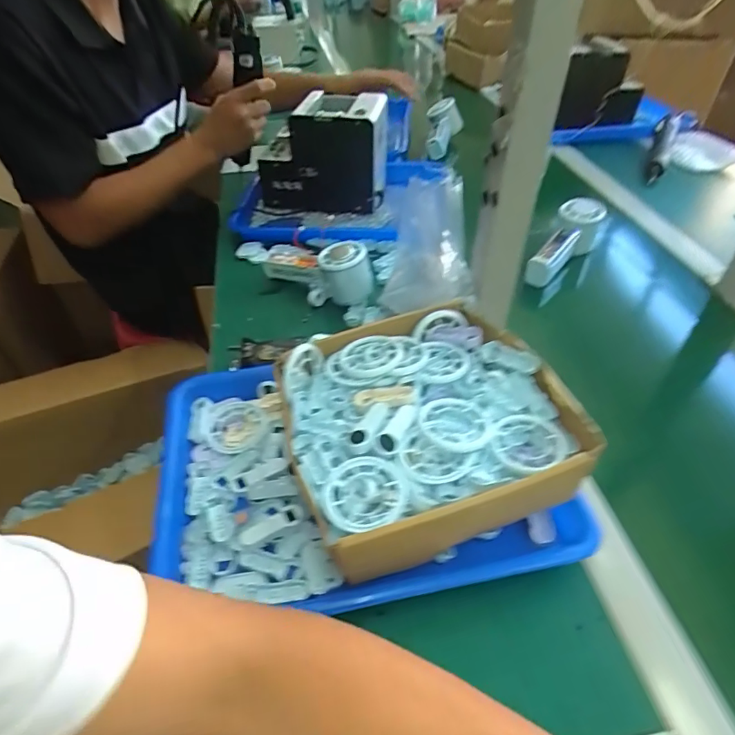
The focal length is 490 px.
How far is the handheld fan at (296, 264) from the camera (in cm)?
66.5
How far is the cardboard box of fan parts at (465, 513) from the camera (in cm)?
42.0
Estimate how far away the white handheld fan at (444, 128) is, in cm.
97.8
